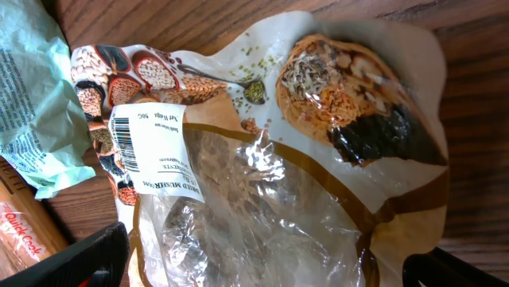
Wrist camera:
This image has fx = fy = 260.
To line the hand up with the teal packet, how far left or right, and how far up or down? (Unit: cm) A rough figure will do. left: 11; up: 2
If the gripper moves 3 cm in the direction it points, is it still short of the teal packet, or not? (Y/N) Y
